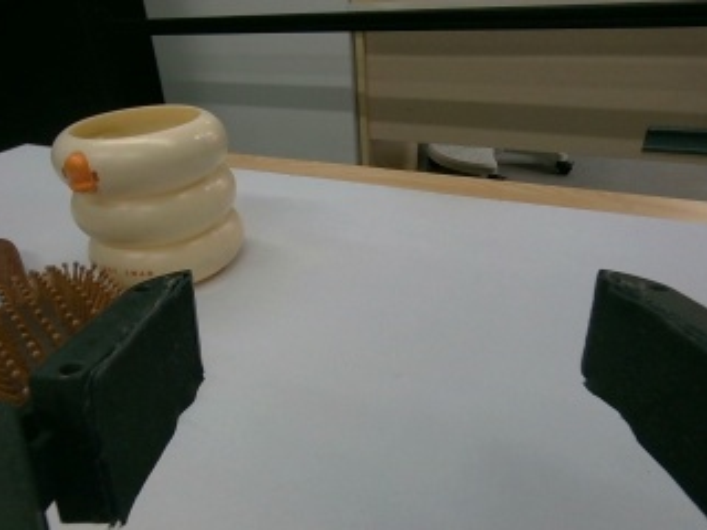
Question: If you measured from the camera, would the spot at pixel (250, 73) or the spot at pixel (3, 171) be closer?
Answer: spot at pixel (3, 171)

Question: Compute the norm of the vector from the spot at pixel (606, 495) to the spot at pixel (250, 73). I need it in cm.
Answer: 158.8

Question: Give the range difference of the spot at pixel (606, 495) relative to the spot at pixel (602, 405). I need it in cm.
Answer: -3.6

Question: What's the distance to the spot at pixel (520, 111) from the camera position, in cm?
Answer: 132.7

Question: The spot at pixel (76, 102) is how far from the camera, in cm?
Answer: 145.0

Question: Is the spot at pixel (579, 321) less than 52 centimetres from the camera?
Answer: Yes

